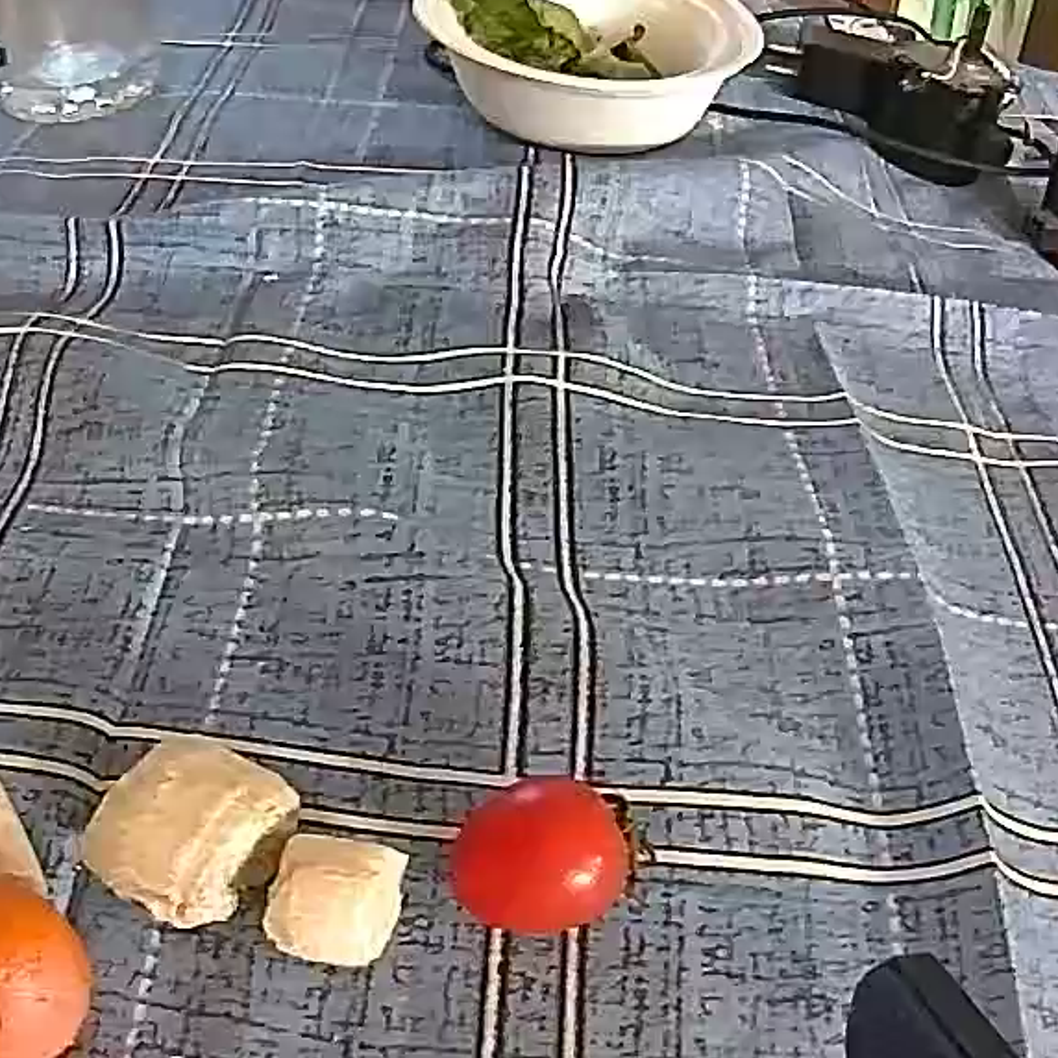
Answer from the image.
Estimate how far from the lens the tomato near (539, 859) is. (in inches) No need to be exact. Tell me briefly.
It's 8 inches away.
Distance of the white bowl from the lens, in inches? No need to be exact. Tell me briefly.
It's 18 inches away.
